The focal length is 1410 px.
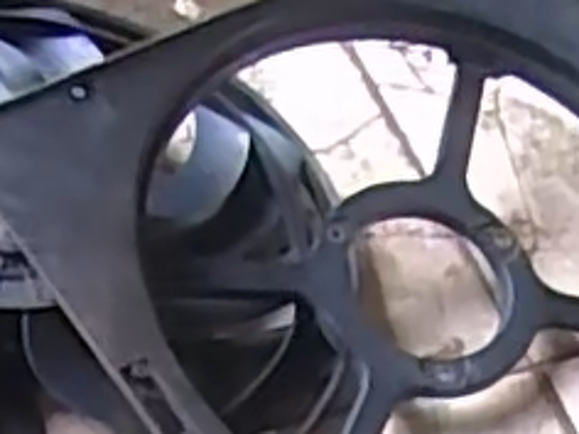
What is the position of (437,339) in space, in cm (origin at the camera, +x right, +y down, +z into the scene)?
(10.4, 8.6, 97.7)

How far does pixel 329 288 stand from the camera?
0.912 m

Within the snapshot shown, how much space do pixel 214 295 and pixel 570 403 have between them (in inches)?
9.94

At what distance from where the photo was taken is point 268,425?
916mm

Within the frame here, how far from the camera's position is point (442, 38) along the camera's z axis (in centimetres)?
99.3

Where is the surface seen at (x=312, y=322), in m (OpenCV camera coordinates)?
(0.015, 0.068, 0.906)

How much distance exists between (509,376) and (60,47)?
1.315 ft

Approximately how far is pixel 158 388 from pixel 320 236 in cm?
18.4

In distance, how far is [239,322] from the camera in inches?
36.53

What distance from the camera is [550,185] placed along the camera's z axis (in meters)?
1.100

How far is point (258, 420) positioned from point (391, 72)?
1.245 ft

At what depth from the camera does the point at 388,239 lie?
1043mm

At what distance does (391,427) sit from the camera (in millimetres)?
918

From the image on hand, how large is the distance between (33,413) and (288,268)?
18.3 cm

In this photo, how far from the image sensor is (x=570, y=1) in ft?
3.338

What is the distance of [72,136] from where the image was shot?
0.862 meters

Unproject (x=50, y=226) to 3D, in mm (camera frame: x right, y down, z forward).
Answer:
(-137, 6, 828)
